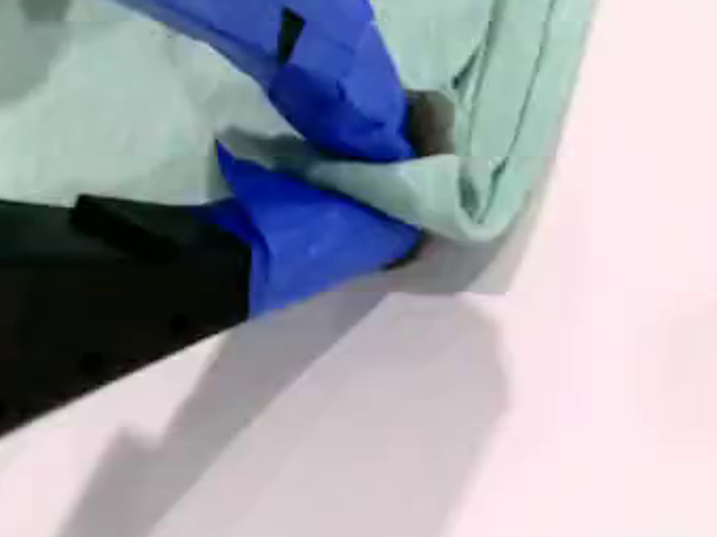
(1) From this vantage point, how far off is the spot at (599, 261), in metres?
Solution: Depth: 0.103 m.
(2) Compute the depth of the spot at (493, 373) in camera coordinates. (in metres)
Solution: Approximately 0.111 m.
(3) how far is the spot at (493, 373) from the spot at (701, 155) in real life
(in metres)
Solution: 0.038 m
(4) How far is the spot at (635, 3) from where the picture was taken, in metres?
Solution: That's 0.102 m.
